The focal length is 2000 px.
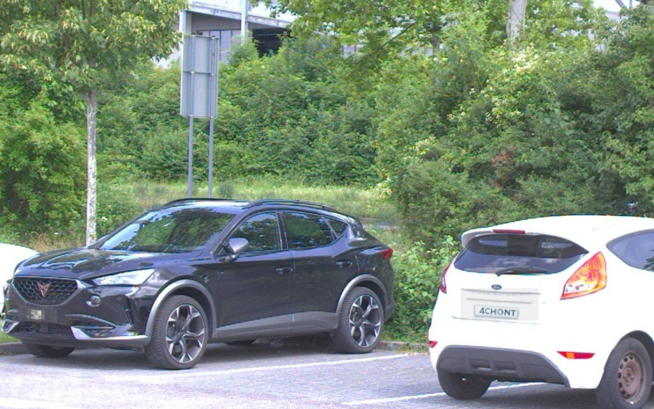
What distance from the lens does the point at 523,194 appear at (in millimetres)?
26074

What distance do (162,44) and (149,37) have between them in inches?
26.3

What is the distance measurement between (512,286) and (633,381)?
1120 millimetres

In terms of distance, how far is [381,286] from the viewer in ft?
66.3

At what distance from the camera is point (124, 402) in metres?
14.9

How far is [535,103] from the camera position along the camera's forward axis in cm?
2590

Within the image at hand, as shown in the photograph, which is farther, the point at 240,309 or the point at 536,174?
the point at 536,174

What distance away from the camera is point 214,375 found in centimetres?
1725

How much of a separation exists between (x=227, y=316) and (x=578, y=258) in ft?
15.2

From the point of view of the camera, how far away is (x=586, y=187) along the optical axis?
25.0m

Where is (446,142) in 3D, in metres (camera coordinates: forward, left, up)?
(26.33, -1.58, 0.81)

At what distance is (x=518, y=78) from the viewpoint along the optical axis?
25.8 meters

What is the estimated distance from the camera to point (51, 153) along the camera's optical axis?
105ft

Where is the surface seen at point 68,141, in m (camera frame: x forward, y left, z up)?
(31.62, 4.09, 0.99)

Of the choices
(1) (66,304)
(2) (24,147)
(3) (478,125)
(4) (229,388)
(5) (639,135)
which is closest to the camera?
(4) (229,388)

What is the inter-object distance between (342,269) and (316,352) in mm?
989

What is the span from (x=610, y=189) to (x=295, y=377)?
28.0 feet

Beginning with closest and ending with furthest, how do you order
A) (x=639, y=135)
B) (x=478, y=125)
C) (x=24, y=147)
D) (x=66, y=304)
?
(x=66, y=304), (x=639, y=135), (x=478, y=125), (x=24, y=147)

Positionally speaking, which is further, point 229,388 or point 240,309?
point 240,309

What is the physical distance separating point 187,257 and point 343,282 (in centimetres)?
188

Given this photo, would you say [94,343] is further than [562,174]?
No

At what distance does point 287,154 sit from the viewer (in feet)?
257

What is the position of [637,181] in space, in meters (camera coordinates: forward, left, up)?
(24.79, -3.87, 0.29)
